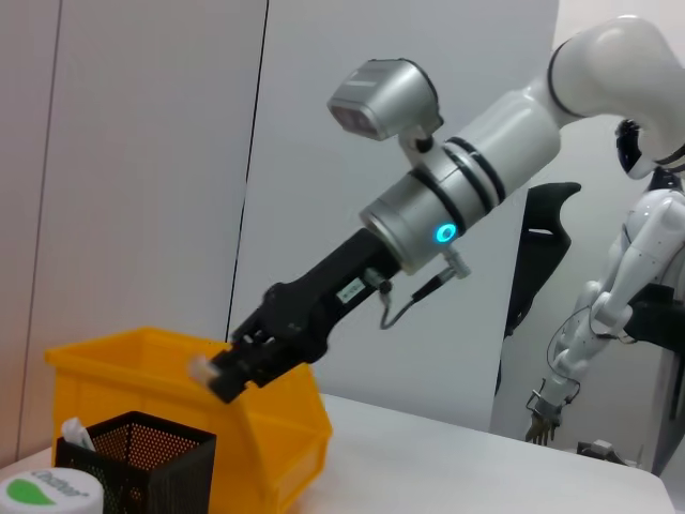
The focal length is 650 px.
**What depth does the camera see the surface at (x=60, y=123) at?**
58.2 centimetres from the camera.

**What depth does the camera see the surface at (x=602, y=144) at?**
244.6 centimetres from the camera.

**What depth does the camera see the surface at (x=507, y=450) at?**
80.0 centimetres from the camera.

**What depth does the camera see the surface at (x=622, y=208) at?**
244.8 centimetres from the camera.

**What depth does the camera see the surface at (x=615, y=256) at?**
212.3 centimetres from the camera.

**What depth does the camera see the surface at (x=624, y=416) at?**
239.3 centimetres from the camera.

